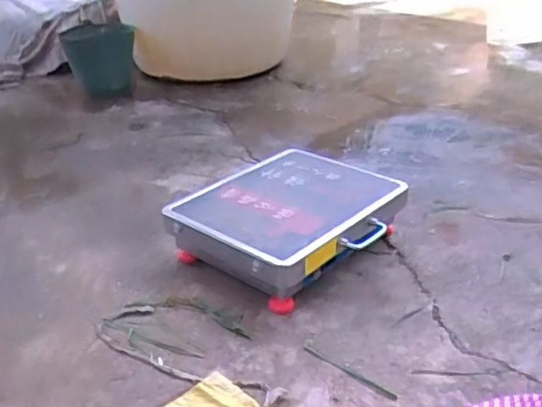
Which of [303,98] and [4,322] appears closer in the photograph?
[4,322]

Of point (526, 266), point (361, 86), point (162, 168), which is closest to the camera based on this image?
point (526, 266)

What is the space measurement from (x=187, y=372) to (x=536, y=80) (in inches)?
70.01

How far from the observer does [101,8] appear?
2110 millimetres

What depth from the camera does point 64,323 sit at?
0.991 metres

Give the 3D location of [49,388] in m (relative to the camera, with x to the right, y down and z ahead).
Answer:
(-0.327, 0.272, 0.868)

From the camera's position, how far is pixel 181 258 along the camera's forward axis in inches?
44.94

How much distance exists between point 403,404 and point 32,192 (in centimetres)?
95.6

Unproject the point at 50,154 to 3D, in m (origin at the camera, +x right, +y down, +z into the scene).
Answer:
(-0.579, -0.129, 1.542)

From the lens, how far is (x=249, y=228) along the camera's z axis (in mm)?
1015

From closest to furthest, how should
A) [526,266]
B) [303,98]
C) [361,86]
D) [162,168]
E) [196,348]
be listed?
[196,348] → [526,266] → [162,168] → [303,98] → [361,86]

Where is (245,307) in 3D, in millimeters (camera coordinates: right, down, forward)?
(-44, 179, 1034)

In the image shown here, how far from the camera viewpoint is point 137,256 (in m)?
1.153

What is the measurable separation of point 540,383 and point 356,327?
28.0cm

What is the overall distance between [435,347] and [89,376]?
1.761 feet

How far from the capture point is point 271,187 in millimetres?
1205

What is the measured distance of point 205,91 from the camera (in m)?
1.995

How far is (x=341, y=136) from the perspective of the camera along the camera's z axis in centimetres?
182.7

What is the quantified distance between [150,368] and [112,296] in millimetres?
201

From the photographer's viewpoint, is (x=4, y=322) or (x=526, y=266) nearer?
(x=4, y=322)

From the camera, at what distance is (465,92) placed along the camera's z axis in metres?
2.033

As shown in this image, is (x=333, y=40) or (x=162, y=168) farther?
(x=333, y=40)

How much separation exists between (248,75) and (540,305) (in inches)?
50.41
